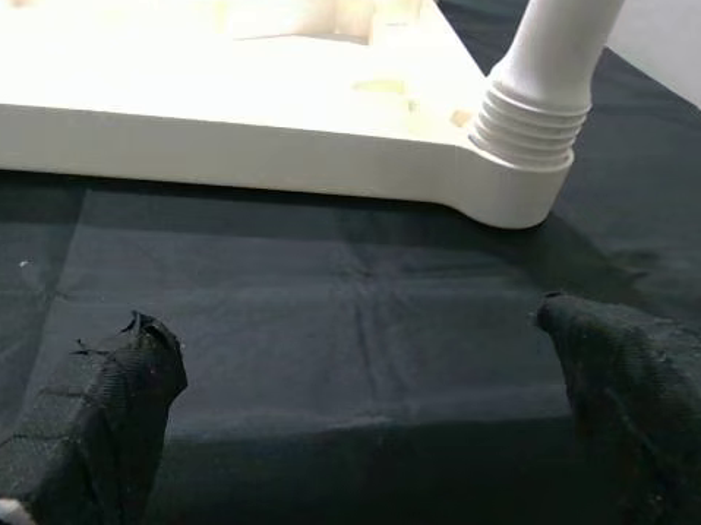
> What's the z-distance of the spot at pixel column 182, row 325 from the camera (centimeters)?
~18.2 centimeters
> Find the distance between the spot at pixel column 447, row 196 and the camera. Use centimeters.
~25.7 centimeters
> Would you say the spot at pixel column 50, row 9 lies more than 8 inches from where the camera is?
yes
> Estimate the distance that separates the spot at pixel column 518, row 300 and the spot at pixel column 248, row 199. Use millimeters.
~112 millimeters
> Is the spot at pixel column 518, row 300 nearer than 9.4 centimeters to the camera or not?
no
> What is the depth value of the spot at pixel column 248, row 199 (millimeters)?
~240 millimeters
